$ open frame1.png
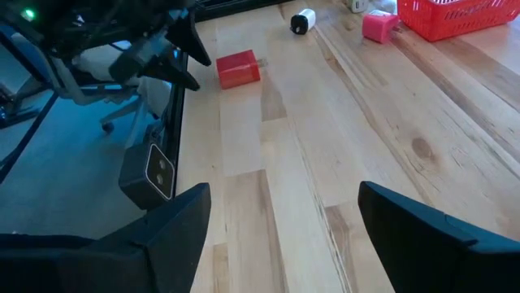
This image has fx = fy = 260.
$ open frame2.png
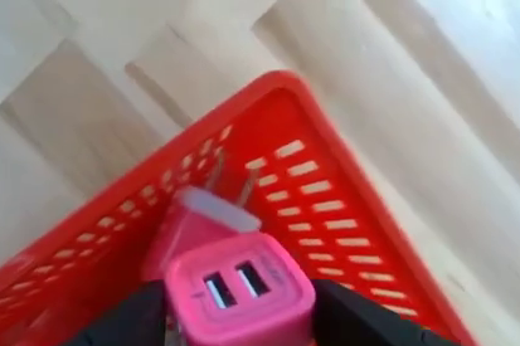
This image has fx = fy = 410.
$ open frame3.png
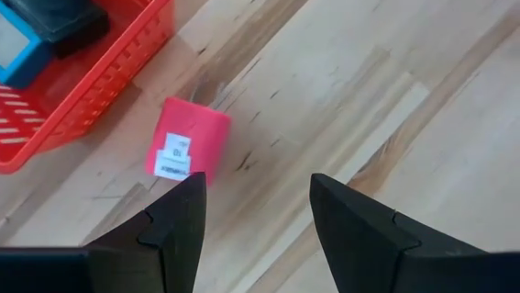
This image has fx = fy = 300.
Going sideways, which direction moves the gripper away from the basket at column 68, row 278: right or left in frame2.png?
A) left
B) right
B
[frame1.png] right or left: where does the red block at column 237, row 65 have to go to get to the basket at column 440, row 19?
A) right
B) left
A
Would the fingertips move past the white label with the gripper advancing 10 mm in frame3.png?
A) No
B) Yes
A
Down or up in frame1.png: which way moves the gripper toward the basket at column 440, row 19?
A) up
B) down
A
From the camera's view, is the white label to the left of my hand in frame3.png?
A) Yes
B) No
A
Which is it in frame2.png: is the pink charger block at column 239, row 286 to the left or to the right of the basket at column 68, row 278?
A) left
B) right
B
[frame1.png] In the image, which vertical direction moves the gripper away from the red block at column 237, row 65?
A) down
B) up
A
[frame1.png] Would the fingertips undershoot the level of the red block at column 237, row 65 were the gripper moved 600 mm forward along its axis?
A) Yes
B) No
B
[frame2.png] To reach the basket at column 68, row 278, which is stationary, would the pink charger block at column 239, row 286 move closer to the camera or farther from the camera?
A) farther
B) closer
A
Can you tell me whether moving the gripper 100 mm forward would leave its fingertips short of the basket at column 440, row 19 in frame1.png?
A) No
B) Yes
B
